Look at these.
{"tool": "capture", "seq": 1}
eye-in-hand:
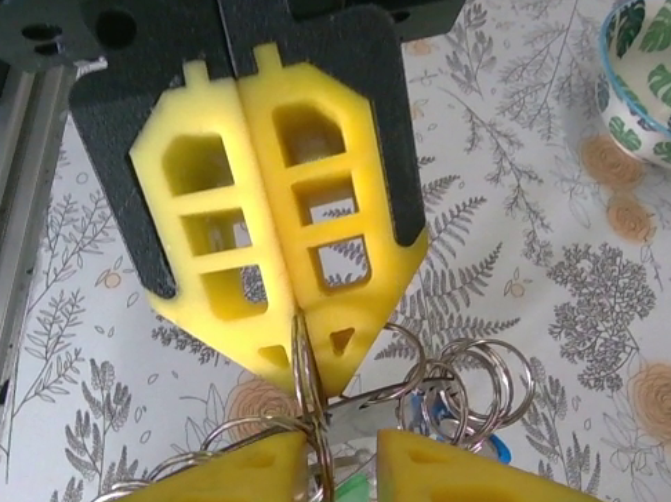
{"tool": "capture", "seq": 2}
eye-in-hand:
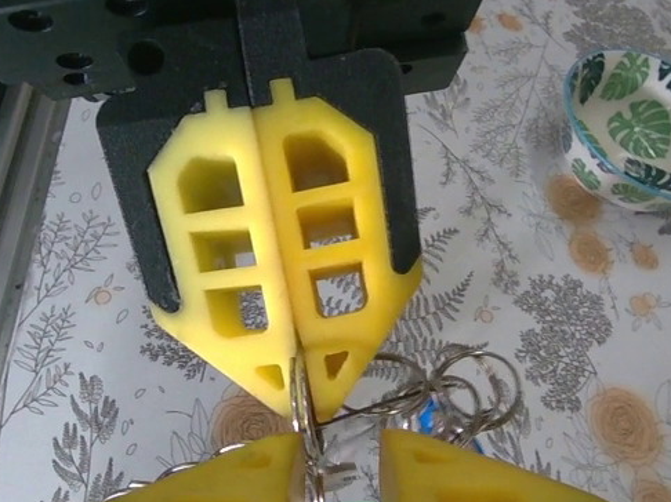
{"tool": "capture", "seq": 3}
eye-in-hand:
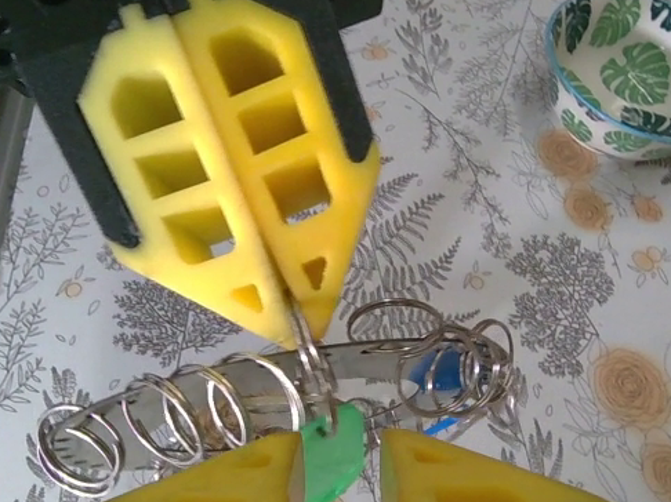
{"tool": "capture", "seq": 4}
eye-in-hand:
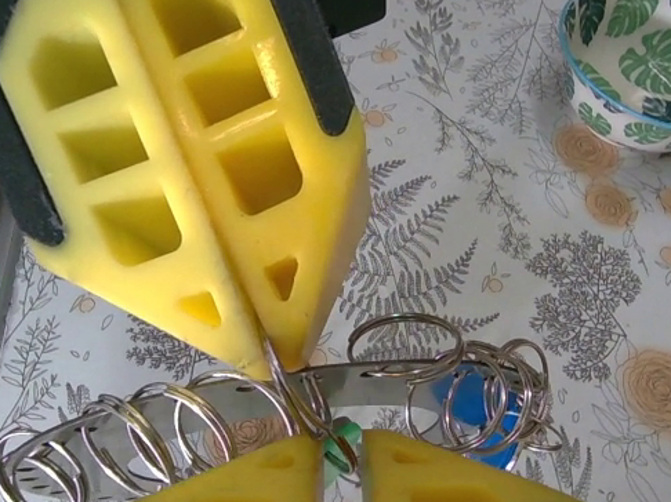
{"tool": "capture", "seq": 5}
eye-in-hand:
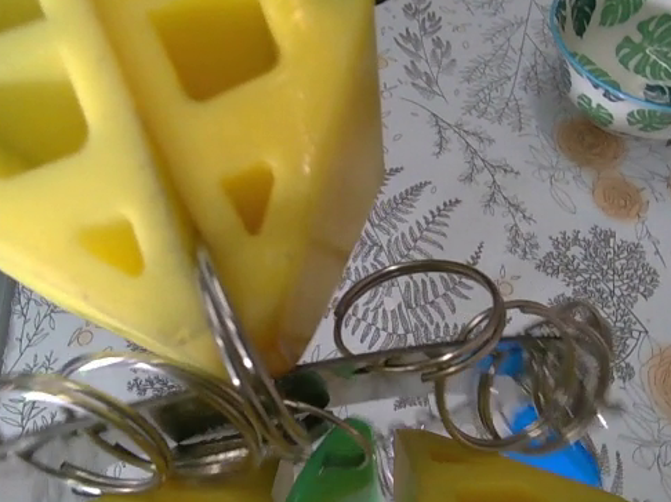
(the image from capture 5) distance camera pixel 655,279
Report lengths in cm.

26.6 centimetres.

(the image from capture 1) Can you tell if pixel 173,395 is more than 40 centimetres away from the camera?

No.

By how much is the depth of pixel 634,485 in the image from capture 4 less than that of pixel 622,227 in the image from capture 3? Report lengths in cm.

8.2 centimetres.

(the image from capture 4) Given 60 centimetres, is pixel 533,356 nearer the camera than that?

Yes.

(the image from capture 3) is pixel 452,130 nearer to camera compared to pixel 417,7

Yes.

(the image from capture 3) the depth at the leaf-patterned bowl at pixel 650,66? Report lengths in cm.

34.8 centimetres.

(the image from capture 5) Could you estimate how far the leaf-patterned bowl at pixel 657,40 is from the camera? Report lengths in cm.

32.9 centimetres.

